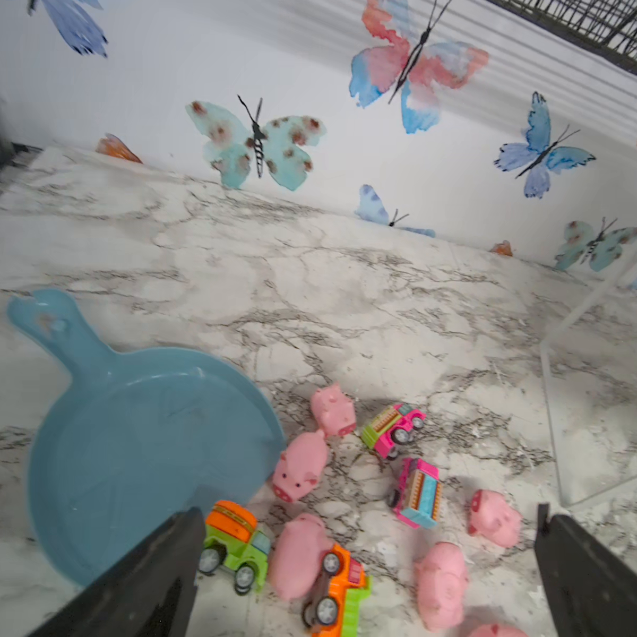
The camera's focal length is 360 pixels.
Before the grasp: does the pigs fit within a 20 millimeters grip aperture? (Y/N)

N.

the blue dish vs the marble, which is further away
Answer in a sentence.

Of the pair the blue dish and the marble, the one farther out is the marble.

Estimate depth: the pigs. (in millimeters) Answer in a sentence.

Along the camera's viewing axis, the pigs is 249 millimeters out.

